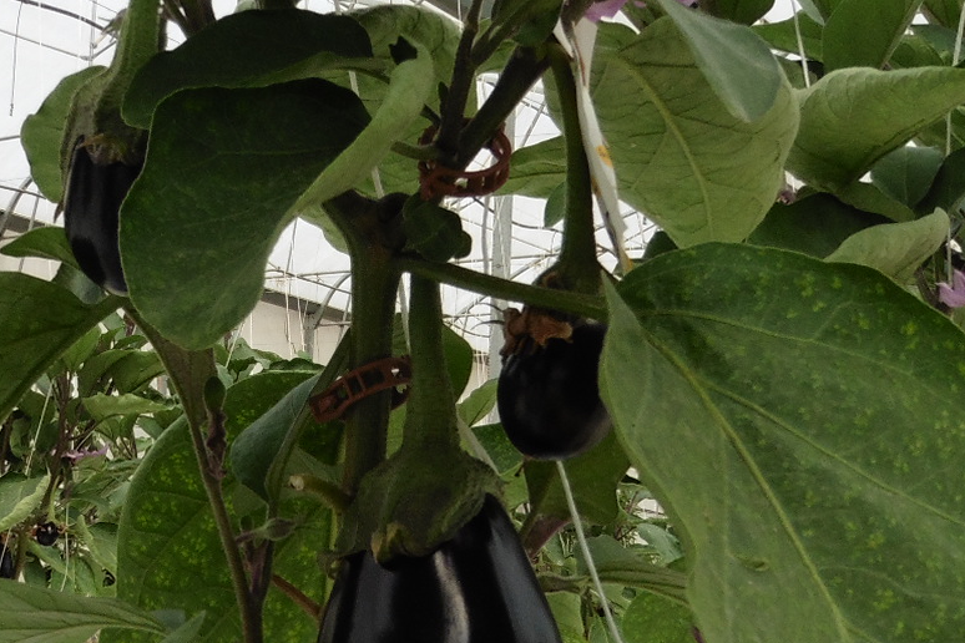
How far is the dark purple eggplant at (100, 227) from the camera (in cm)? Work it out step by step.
Opposite edges: (121, 158), (104, 289)
True span ≈ 4.5 cm
Span in pixels = sqrt((121 - 104)^2 + (289 - 158)^2) = 132 px
Focal length ≈ 1770 px
Depth = focal length * true span / span in pixels = 1770 * 4.5 / 132 = 60.3 cm
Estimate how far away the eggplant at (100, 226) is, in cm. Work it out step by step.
Opposite edges: (121, 159), (104, 289)
True span ≈ 4.5 cm
Span in pixels = sqrt((121 - 104)^2 + (289 - 159)^2) = 131 px
Depth = focal length * true span / span in pixels = 1770 * 4.5 / 131 = 60.8 cm
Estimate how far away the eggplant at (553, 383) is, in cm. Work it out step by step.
Opposite edges: (553, 311), (553, 459)
True span ≈ 5.8 cm
Span in pixels = 459 - 311 = 148 px
Depth = focal length * true span / span in pixels = 1770 * 5.8 / 148 = 69.4 cm
